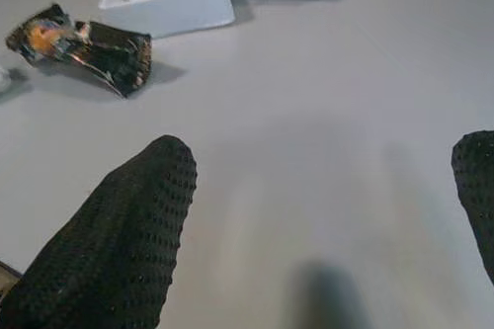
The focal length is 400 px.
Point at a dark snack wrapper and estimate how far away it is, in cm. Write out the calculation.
Pixel: (117, 54)
Opposite edges: (20, 25), (149, 70)
Apparent size = √((149 − 20)² + (70 − 25)²) = 137 px
Real size ≈ 9.3 cm
Distance from the camera = focal length × real size ÷ apparent size = 400 × 9.3 ÷ 137 = 27.2 cm
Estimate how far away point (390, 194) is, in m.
0.17
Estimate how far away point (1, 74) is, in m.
0.26
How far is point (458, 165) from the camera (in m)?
0.10
